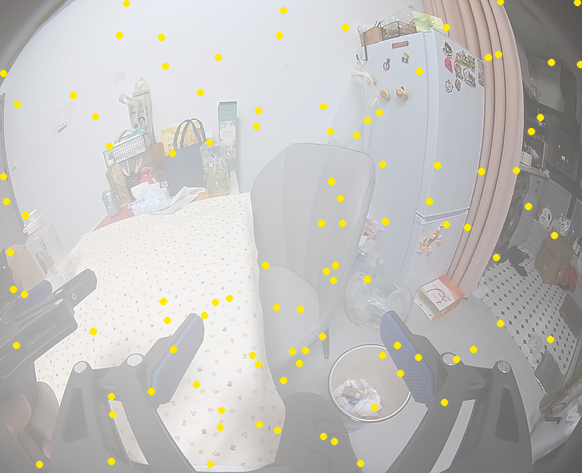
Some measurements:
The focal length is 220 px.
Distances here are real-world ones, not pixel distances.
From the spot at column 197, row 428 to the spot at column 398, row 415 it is 91 cm.
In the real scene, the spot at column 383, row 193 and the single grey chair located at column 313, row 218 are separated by 60 cm, point to point.
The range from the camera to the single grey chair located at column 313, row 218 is 71 cm.
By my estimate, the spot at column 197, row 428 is 18 cm from the camera.
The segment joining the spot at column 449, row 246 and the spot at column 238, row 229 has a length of 116 cm.
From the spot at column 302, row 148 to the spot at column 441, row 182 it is 63 cm.
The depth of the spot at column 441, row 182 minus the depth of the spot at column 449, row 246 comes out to -27 cm.
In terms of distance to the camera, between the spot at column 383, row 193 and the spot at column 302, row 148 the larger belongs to the spot at column 383, row 193.
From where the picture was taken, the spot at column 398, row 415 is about 68 cm away.
